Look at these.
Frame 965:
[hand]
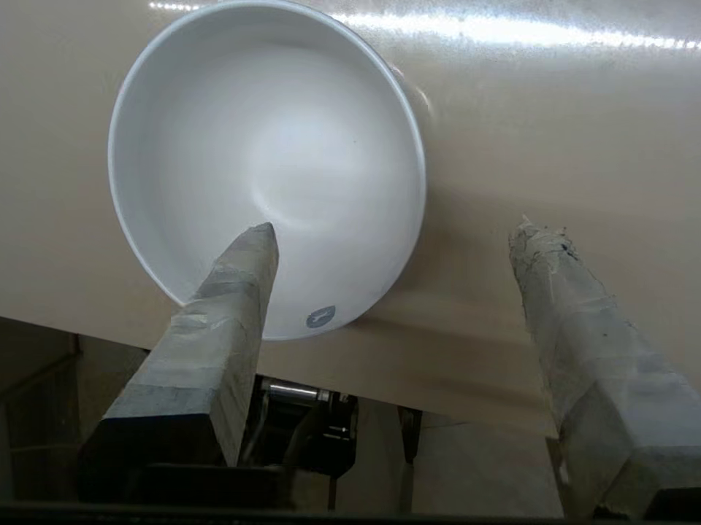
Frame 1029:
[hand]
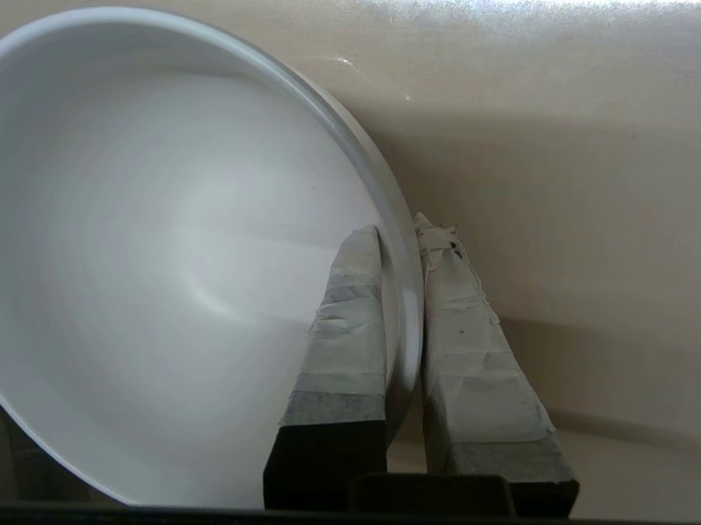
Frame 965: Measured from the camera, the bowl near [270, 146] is 21.1 cm away.
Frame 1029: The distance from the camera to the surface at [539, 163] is 14.9 cm.
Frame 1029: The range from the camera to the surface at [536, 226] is 15.7 cm.
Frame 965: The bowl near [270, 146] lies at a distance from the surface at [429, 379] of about 13.6 cm.
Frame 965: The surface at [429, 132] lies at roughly 20.6 cm from the camera.
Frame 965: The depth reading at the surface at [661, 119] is 18.6 cm.
